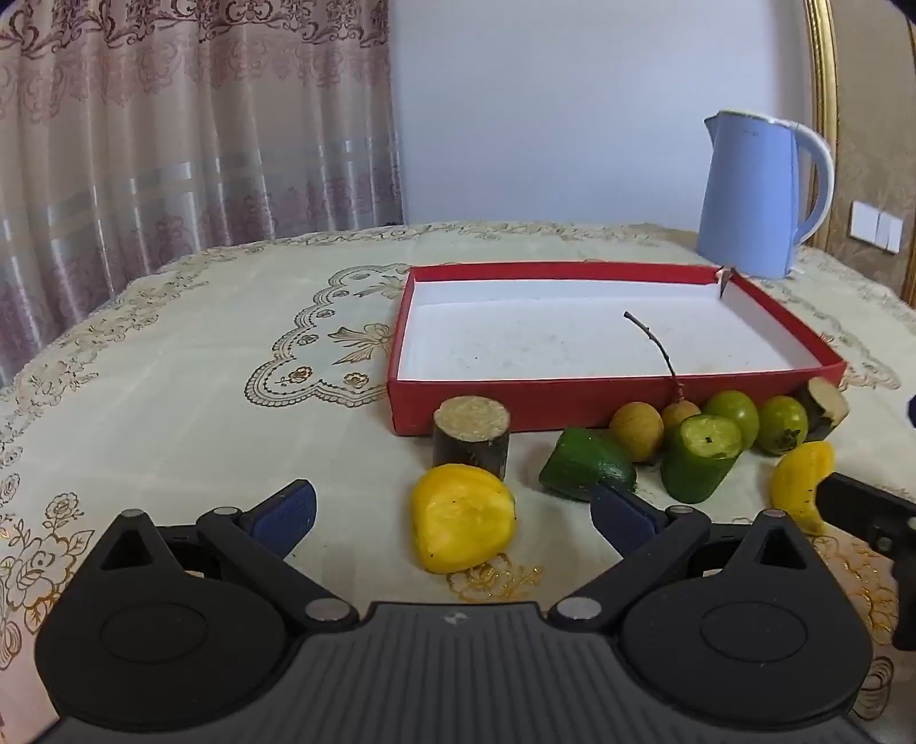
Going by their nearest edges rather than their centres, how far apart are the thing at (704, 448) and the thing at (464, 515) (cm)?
7.7
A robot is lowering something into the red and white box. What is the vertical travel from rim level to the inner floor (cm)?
3.3
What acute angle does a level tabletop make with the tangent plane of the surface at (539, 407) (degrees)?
86
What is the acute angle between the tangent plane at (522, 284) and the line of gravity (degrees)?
18
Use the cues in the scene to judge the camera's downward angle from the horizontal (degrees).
31
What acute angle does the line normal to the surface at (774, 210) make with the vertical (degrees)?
85
